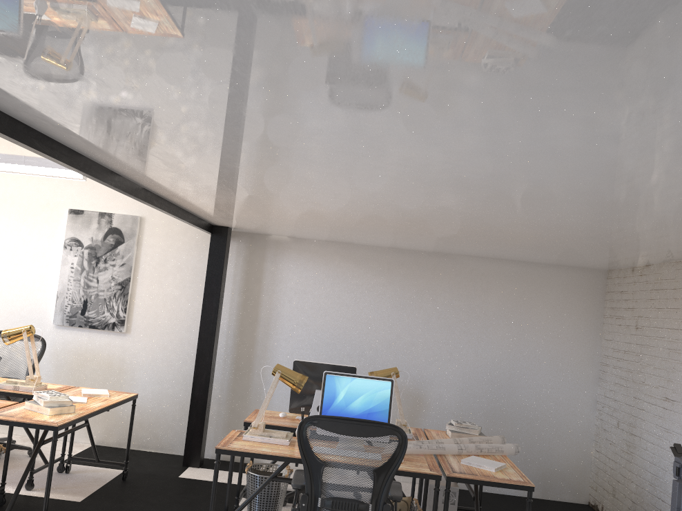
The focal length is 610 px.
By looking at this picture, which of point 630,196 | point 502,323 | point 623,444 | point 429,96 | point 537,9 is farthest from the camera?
point 502,323

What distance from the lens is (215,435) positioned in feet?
19.9

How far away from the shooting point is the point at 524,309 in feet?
19.9

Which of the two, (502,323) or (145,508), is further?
(502,323)

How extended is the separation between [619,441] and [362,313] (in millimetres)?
2586

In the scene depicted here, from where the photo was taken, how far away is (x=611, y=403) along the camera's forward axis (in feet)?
18.4

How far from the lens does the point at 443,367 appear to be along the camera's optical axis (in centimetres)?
604

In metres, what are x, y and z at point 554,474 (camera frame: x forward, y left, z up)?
(5.91, -2.07, -2.13)

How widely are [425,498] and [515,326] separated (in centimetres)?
245

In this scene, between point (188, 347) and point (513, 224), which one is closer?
point (513, 224)

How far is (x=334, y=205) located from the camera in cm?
384

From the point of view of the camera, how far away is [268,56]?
1.57 meters

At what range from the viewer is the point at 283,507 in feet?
15.9

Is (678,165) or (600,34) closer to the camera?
(600,34)

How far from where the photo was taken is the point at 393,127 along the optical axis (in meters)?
2.06

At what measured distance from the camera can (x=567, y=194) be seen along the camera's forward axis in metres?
2.79

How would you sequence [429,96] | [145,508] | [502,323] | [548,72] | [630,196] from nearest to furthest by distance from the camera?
1. [548,72]
2. [429,96]
3. [630,196]
4. [145,508]
5. [502,323]

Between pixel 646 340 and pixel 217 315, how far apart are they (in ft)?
12.4

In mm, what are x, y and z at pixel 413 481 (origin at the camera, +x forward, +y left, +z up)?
(4938, -591, -1836)

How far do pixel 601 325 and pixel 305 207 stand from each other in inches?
140

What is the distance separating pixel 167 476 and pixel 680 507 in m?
3.96

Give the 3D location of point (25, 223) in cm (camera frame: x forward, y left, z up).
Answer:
(629, 324, 33)

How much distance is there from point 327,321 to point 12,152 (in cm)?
371
